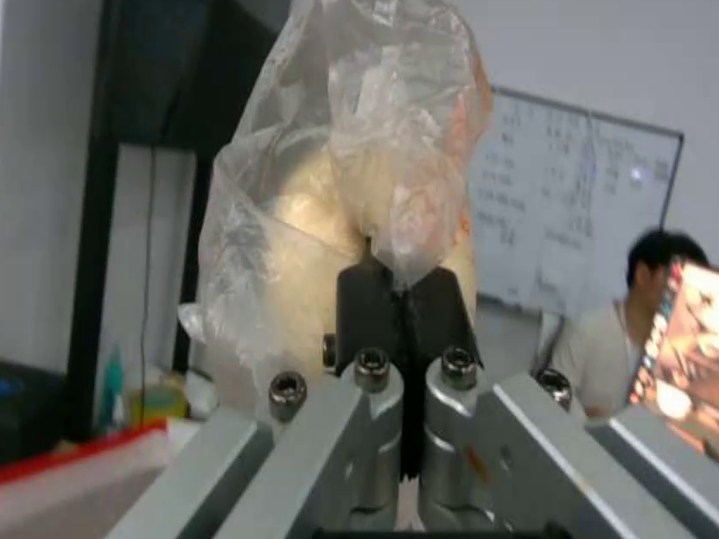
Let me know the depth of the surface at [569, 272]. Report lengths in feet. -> 9.0 feet
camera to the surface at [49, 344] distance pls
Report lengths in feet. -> 2.8 feet
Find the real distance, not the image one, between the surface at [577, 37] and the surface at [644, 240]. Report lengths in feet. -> 4.5 feet
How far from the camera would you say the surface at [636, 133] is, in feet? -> 8.6 feet
